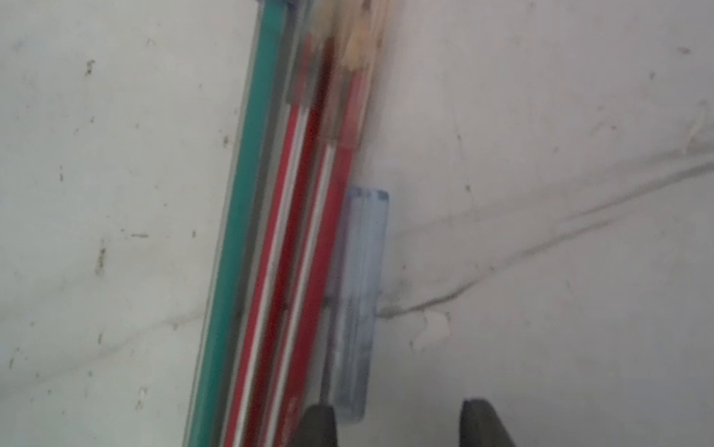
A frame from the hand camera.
### Which is the far one, the spot at pixel column 373, row 250 or the spot at pixel column 639, row 133?
The spot at pixel column 373, row 250.

### Order the spot at pixel column 489, row 73 and the spot at pixel column 214, row 202 by distance to the camera: which is closest?
The spot at pixel column 489, row 73.

### Need depth of the spot at pixel column 530, row 228 from the camera. In metres, please.
0.100 meters.

### Find the depth of the spot at pixel column 267, row 75. In metres, please.
0.117 meters.

